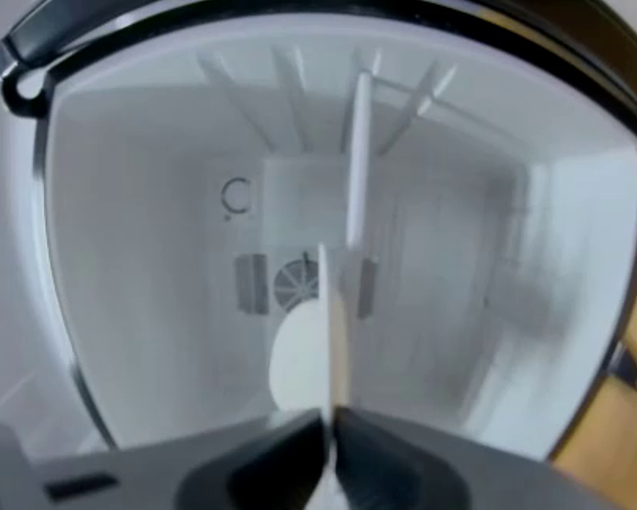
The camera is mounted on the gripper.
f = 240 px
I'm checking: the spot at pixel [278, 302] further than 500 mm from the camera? Nope
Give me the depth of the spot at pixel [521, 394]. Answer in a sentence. Relative to the camera, the spot at pixel [521, 394] sits at a depth of 174 mm.
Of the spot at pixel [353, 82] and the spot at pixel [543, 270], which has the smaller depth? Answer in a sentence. Looking at the spot at pixel [353, 82] and the spot at pixel [543, 270], what sits nearer the lens is the spot at pixel [353, 82].
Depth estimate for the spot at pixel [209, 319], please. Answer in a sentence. From the viewpoint of this photo, the spot at pixel [209, 319] is 303 mm away.
